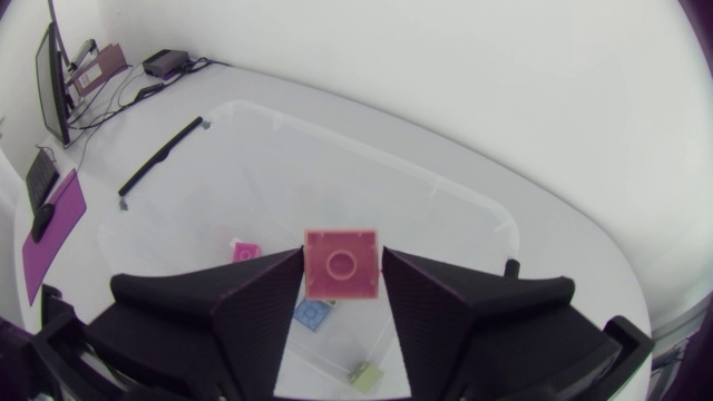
### Is the square red brick more than 6 cm in width? True or false?
False.

### Estimate the camera's range to the square red brick. (Unit: cm)
12.2 cm.

